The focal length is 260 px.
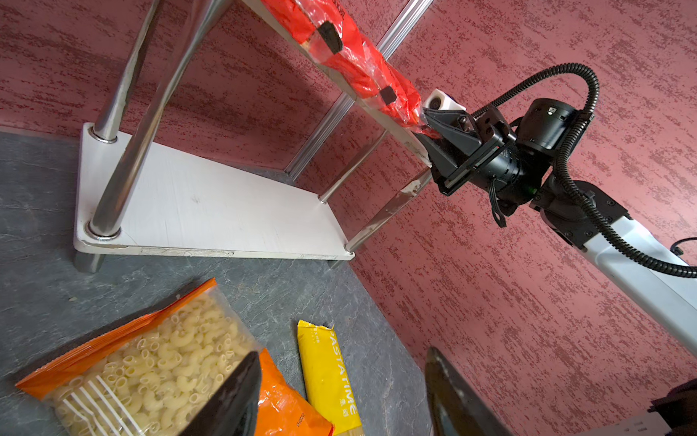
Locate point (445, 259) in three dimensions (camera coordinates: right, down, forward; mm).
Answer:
(253, 103, 682)

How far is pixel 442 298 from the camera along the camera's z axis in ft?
2.26

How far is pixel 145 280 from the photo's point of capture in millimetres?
338

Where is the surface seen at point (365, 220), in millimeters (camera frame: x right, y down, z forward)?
(50, 6, 779)

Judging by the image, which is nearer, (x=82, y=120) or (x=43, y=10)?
(x=43, y=10)

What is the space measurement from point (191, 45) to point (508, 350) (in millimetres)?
784

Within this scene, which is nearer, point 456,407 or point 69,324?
point 456,407

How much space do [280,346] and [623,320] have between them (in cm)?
67.9

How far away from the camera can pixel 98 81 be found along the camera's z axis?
37.6 centimetres

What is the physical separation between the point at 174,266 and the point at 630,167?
843 mm

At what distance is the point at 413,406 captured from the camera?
1.803 feet

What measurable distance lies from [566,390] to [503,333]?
152 mm

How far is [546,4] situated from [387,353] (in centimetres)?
80.5

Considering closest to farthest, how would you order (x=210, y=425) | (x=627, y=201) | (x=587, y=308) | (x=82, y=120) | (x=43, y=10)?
(x=210, y=425)
(x=43, y=10)
(x=82, y=120)
(x=627, y=201)
(x=587, y=308)

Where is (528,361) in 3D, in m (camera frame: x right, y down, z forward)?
(0.418, 0.313, 0.610)

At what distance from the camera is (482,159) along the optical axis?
298 mm

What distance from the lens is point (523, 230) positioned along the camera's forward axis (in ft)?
1.98

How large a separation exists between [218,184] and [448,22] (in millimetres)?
660

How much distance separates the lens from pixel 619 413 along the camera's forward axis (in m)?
0.54

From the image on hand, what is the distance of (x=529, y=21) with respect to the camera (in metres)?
0.58

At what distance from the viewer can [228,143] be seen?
62.6 cm

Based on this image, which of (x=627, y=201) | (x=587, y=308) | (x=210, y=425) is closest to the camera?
(x=210, y=425)

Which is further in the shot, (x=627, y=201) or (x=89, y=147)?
(x=627, y=201)
